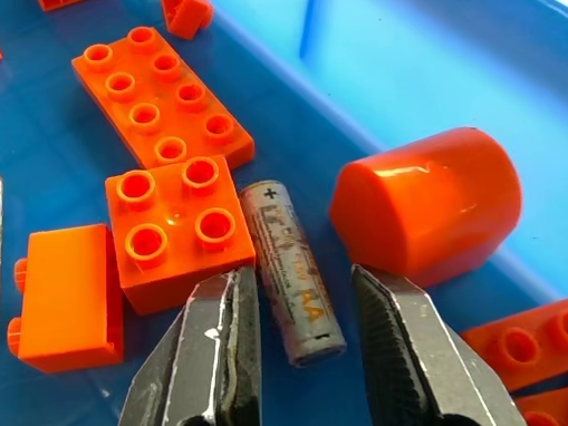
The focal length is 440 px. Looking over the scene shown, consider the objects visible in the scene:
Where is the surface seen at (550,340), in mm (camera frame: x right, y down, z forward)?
(58, 28, 98)

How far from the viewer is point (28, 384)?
9.4cm

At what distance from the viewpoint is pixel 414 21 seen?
4.29 inches

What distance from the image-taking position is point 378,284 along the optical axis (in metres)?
0.080

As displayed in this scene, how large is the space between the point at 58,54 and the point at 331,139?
102mm

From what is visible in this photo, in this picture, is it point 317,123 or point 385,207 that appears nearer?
point 385,207

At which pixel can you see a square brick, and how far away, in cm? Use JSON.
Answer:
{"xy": [177, 224], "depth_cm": 9.9}

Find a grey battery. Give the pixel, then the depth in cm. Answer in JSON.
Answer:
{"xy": [288, 271], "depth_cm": 10.2}

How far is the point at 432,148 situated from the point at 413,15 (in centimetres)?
3.4

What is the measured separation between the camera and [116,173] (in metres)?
0.127

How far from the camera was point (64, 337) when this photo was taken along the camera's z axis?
87 mm

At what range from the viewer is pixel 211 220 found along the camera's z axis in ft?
0.327

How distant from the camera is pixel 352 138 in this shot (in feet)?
0.446

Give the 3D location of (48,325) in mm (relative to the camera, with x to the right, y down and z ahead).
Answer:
(-50, 24, 88)

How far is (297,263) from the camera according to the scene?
0.103 meters

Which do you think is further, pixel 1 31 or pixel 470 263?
pixel 1 31

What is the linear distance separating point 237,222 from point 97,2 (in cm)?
12.4

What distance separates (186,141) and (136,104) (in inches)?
0.84
